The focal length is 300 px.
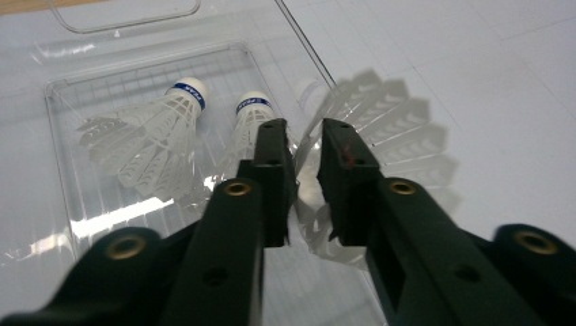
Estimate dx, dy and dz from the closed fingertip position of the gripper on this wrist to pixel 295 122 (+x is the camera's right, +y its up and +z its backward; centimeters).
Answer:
(0.1, 2.6, -11.7)

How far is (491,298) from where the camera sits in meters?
0.043

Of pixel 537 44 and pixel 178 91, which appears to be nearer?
pixel 178 91

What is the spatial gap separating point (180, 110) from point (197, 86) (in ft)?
0.092

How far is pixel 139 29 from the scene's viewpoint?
24.3cm

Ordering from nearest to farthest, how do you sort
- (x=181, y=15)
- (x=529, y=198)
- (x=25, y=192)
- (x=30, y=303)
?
(x=30, y=303) → (x=25, y=192) → (x=529, y=198) → (x=181, y=15)

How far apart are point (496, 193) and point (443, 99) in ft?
0.293

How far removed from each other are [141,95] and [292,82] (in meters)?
0.116

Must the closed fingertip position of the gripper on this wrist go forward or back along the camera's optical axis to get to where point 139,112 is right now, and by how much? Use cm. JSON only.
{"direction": "forward", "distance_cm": 5.2}

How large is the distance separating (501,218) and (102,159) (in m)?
0.276

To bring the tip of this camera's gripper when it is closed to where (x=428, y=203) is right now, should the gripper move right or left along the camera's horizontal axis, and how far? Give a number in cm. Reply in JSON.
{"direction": "right", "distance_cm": 2.7}

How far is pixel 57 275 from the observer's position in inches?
6.38

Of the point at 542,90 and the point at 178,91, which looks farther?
the point at 542,90

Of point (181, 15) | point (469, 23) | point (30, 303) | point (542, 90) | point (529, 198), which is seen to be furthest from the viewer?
point (469, 23)

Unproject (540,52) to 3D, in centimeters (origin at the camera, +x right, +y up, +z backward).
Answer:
(26.5, 11.7, -30.9)

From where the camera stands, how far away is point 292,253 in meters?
0.185

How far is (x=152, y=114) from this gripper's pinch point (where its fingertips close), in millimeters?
99

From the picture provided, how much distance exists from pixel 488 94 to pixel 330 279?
0.745ft

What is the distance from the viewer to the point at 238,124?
187mm

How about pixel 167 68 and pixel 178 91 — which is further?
pixel 167 68

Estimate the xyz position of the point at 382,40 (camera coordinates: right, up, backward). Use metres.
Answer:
(0.089, 0.118, -0.280)

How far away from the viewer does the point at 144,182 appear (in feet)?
0.621

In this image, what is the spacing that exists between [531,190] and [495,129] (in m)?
0.057

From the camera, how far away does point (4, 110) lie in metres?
0.197

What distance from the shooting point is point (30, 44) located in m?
0.221

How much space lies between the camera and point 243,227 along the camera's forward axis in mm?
59

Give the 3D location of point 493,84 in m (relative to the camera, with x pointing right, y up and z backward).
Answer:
(0.195, 0.074, -0.277)
